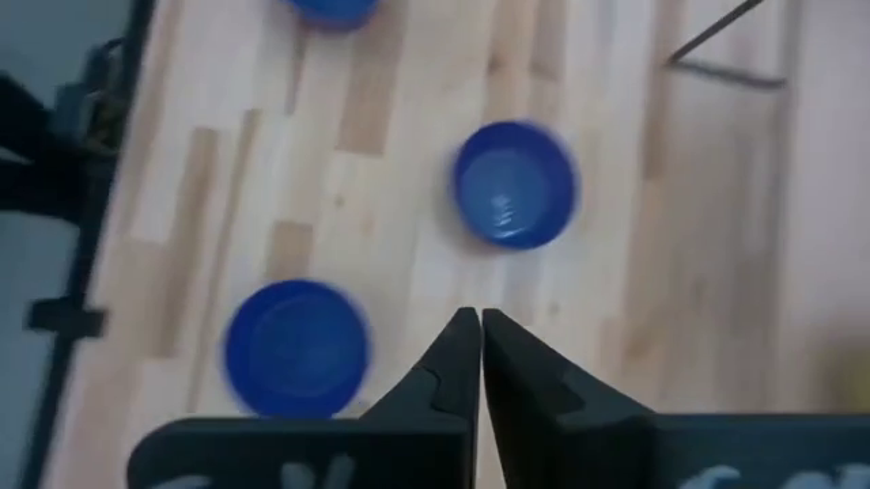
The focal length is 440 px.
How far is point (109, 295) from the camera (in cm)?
37.4
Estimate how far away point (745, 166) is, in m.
0.471
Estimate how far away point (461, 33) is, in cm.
44.0
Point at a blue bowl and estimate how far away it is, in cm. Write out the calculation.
Position in the image: (297, 334)
Edges: (224, 349), (369, 349)
Size in pixels = 369 − 224 = 145 px
Actual size ≈ 11.9 cm
Depth = focal length × actual size / size in pixels = 440 × 11.9 / 145 = 36.1 cm
